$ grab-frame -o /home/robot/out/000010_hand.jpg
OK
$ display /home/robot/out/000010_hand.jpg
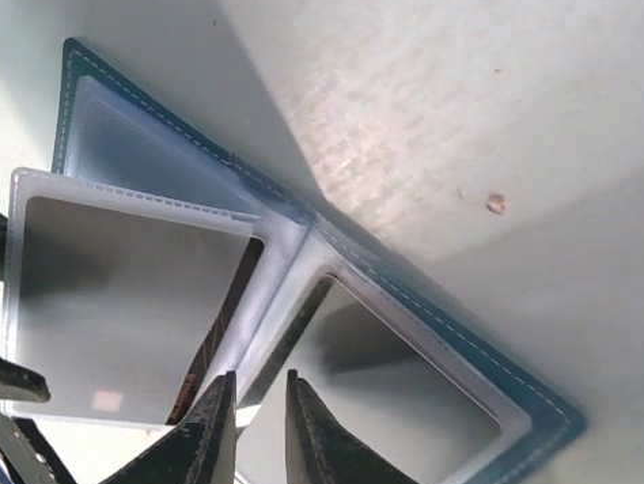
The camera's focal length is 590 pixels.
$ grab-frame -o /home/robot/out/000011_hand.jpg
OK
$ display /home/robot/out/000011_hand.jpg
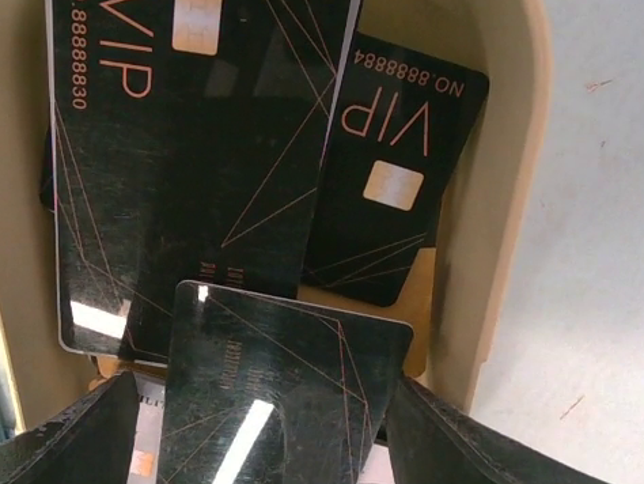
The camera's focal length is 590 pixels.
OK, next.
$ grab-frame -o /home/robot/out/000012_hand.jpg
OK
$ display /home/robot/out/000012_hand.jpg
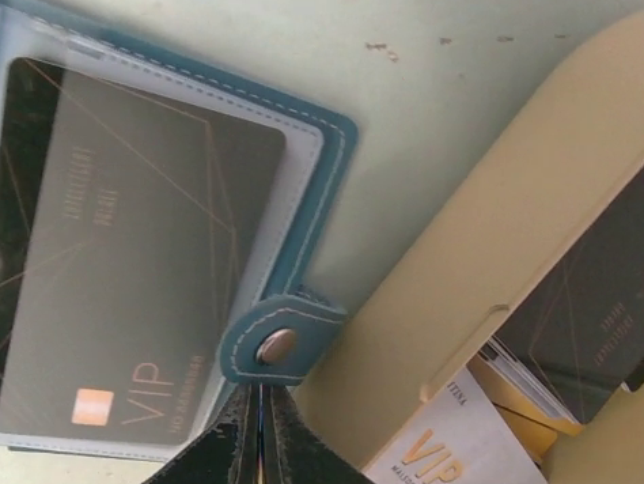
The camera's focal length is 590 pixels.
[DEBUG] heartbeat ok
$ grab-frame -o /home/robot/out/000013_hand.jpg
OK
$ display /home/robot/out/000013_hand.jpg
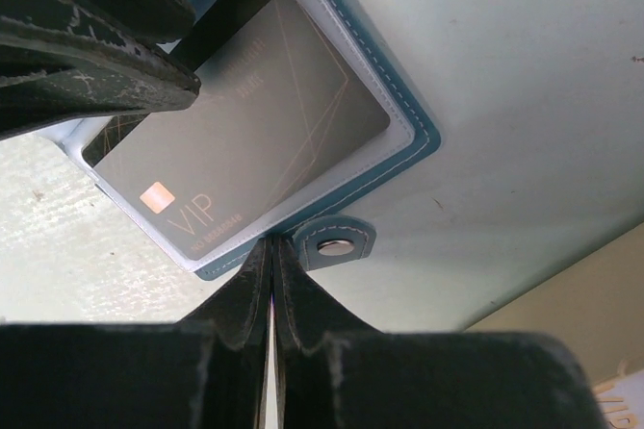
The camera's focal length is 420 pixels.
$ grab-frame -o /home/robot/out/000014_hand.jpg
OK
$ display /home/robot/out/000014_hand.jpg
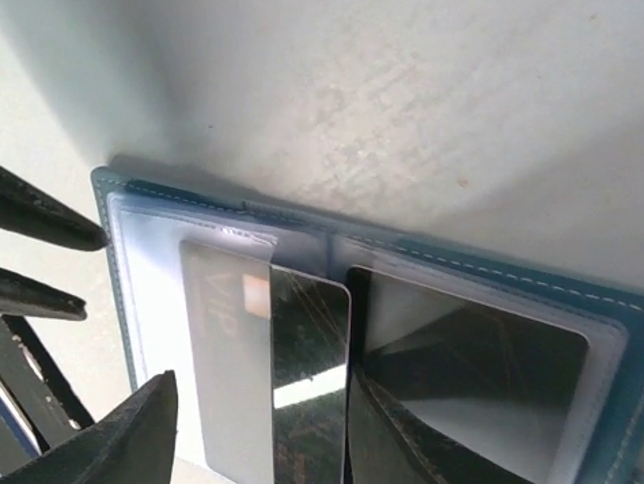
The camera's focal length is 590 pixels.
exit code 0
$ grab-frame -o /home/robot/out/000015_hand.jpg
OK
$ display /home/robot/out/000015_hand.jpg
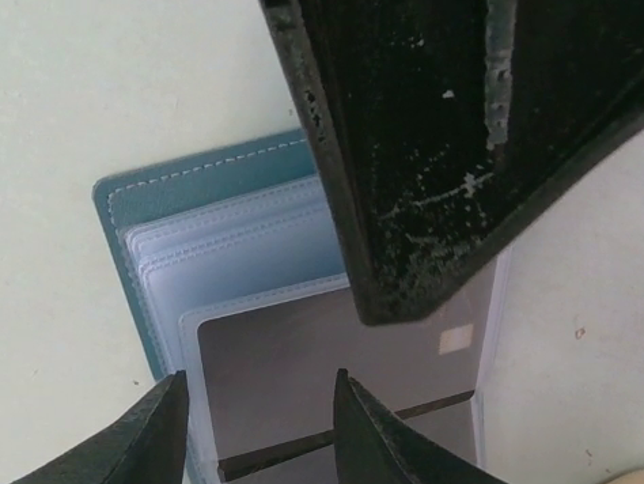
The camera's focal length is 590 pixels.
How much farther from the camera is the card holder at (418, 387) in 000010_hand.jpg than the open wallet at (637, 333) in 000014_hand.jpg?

2.7 cm.

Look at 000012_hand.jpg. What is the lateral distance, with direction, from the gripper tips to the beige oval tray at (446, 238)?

4.4 cm to the right.

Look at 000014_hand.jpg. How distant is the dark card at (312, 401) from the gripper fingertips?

1.7 cm.

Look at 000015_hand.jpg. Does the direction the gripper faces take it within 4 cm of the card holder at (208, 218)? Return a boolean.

True

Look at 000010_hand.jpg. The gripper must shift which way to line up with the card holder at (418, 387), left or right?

Right.

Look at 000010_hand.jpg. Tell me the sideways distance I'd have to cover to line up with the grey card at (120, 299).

3.5 cm to the left.

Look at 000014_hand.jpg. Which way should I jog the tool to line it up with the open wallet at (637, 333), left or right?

Right.

